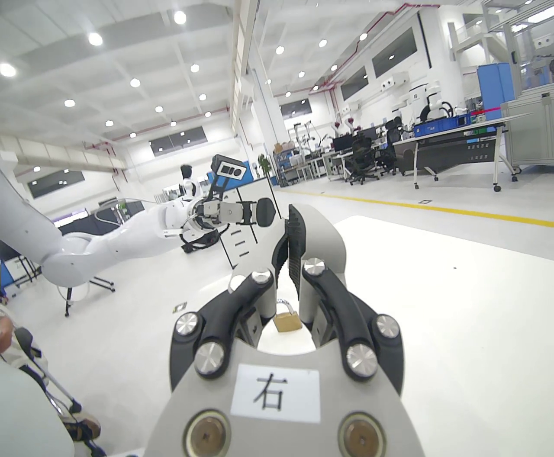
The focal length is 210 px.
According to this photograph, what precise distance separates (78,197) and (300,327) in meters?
7.33

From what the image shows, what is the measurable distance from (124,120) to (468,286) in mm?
6859

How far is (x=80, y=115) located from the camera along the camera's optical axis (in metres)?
4.13

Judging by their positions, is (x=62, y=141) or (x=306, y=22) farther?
(x=62, y=141)

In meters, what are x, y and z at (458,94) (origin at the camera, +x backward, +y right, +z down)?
(-4.723, 4.320, -3.044)

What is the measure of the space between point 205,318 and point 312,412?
4.4 cm

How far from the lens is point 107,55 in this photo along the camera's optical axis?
10.107 ft

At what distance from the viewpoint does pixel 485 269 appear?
0.32 metres

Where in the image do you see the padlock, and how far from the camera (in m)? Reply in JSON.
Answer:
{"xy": [287, 320], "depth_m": 0.355}

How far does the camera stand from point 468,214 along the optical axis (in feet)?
5.96

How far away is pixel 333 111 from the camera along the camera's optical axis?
689.6 cm

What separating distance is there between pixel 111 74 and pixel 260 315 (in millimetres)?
5344

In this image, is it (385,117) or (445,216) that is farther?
(385,117)

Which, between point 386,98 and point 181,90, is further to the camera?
point 386,98

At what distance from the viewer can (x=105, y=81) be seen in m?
3.59

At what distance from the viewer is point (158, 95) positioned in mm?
4711

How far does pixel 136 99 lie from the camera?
450.4 cm

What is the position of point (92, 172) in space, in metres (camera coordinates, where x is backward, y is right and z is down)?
(-5.479, -5.210, -1.356)
